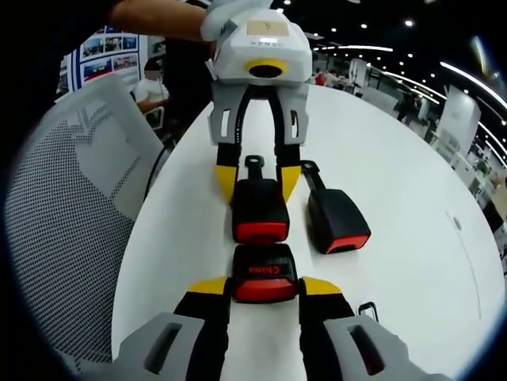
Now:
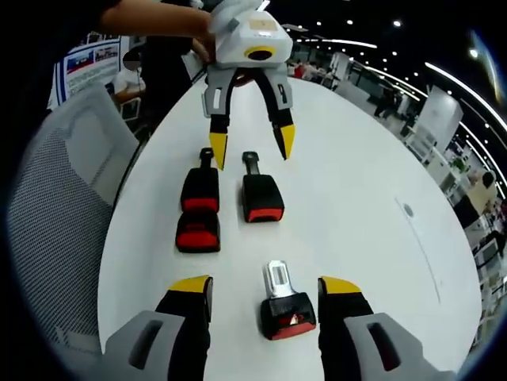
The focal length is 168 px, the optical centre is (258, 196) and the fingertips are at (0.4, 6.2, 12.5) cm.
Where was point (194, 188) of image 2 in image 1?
[248, 208]
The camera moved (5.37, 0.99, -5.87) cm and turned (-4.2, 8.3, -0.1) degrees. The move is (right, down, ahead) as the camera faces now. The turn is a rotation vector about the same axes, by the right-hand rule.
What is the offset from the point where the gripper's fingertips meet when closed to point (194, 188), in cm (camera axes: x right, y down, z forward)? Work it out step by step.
In image 1: (248, 208)
Lens distortion: too large to triangulate
Estimated depth ≈ 20.7 cm
Right of the camera ≈ -8.3 cm
Down from the camera ≈ -1.1 cm
From the fingertips = (right, down, depth) - fingertips = (-8.3, -1.1, 20.7) - (0.4, 6.2, 12.5) = (-8.7, -7.3, 8.2) cm
Between the fingers? no
